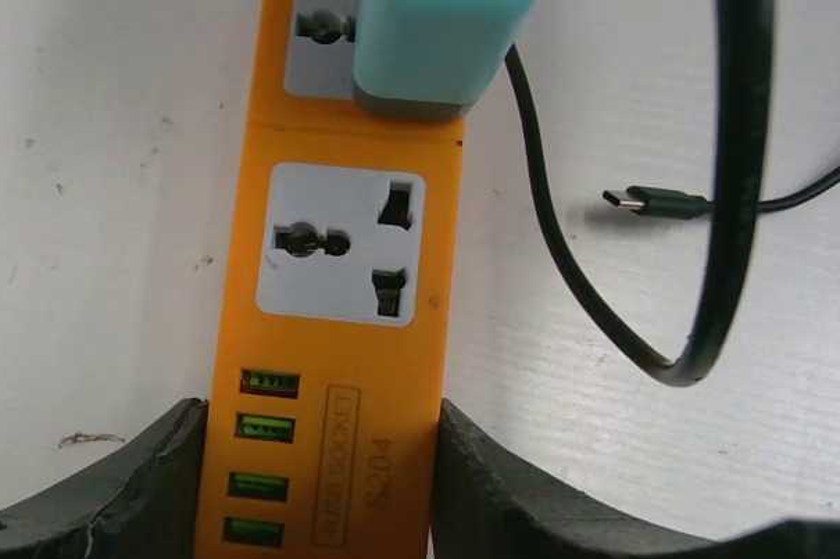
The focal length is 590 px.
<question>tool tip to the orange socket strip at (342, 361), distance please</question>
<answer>26 mm</answer>
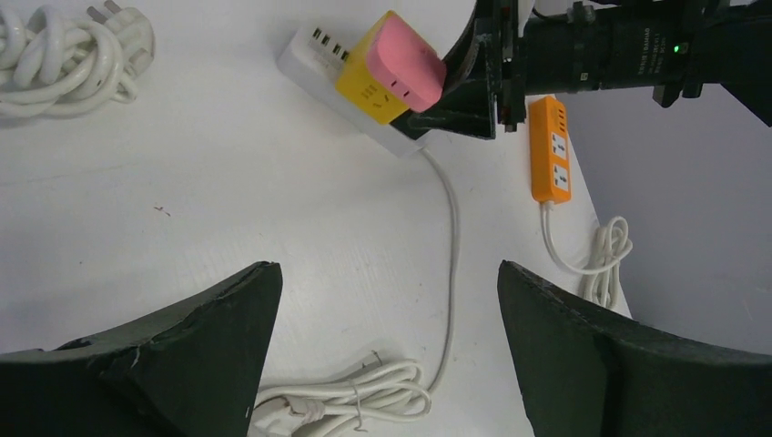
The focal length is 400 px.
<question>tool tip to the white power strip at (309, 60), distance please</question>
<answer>273 mm</answer>
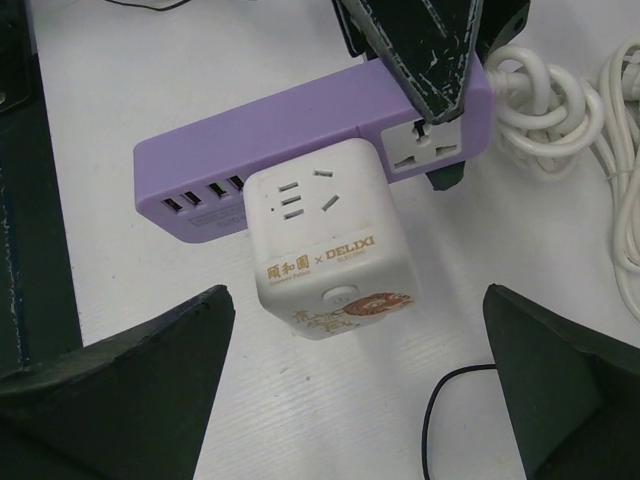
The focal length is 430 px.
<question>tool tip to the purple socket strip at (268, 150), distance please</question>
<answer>65 mm</answer>
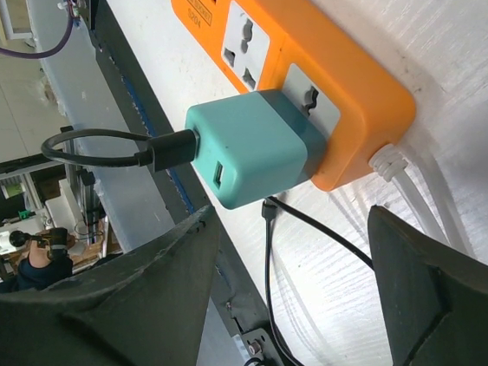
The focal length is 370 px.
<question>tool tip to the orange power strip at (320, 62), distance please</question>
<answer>60 mm</answer>
